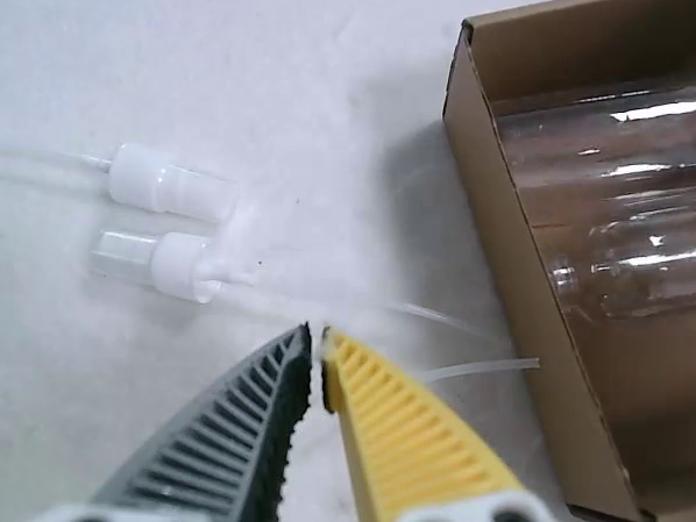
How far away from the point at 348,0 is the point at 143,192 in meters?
0.15

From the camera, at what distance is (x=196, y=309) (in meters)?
0.23

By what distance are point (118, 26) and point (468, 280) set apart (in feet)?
0.78

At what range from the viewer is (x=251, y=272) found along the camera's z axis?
23.1 centimetres

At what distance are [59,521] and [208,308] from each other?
0.512ft

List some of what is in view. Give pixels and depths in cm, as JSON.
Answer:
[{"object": "thin dip tube", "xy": [442, 322], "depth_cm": 21.5}, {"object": "cardboard box", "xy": [497, 244], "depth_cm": 21.0}, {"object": "bench", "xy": [326, 87], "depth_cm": 27.2}]

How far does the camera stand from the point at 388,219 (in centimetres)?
23.9

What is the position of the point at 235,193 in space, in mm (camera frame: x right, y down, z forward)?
(-53, -32, 249)

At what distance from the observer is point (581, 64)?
0.764 ft

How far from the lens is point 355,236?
9.41 inches

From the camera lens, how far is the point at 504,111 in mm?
243

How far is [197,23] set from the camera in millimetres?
292

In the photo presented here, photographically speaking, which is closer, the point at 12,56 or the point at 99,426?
the point at 99,426

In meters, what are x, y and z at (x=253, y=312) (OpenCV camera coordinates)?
(-0.040, 0.022, 0.224)

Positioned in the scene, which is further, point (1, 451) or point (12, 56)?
point (12, 56)

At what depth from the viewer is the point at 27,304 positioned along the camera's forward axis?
9.35 inches

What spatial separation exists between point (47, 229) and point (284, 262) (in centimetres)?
11.7

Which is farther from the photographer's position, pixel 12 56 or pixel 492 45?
pixel 12 56
